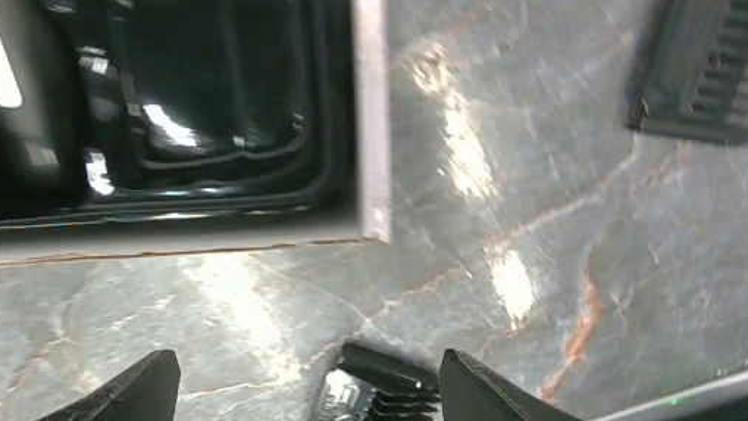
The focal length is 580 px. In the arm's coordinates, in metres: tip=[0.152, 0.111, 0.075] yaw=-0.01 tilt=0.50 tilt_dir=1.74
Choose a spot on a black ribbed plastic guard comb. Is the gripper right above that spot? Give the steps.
Black ribbed plastic guard comb: pixel (719, 61)
Where the gripper would land: (327, 269)
Offset right in the image ≈ 0.118 m
Offset up in the image ≈ 0.073 m
Image right, in the arm's axes = (cos(yaw), sin(yaw)) = (cos(-0.01), sin(-0.01)) = (1.000, -0.010)
Image up, in the arm's axes = (-sin(yaw), cos(yaw)) = (0.010, 1.000)
Move = offset right × image right + offset up × image up = 0.118 × (1.000, -0.010) + 0.073 × (0.010, 1.000) = (0.119, 0.072) m
Target = tip + move = (0.152, 0.111) + (0.119, 0.072) = (0.271, 0.183) m
Length of the move = √(0.119² + 0.072²) = 0.139 m
Lined up (within 0.02 m)? 0.139 ≥ 0.02, so no
